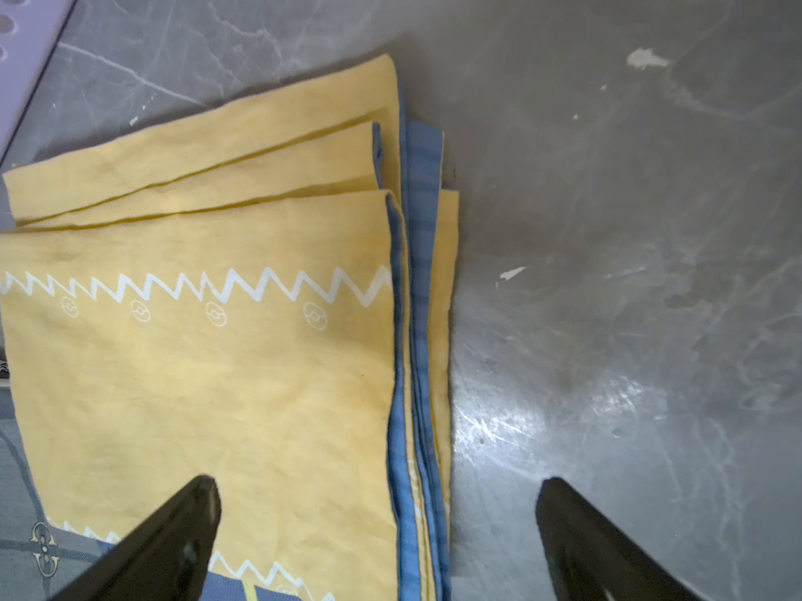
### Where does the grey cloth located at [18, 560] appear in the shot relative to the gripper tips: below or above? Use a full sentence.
The grey cloth located at [18, 560] appears below the gripper tips in the shot.

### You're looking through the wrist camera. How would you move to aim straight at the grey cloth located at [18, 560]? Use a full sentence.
Lining the jaws up with the grey cloth located at [18, 560] requires a translation of 295 mm to the left and 219 mm down.

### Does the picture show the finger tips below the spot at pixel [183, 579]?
No.

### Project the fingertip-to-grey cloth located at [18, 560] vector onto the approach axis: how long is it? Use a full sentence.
The forward distance from the fingertips along the gripper's axis to the grey cloth located at [18, 560] is 98 mm.

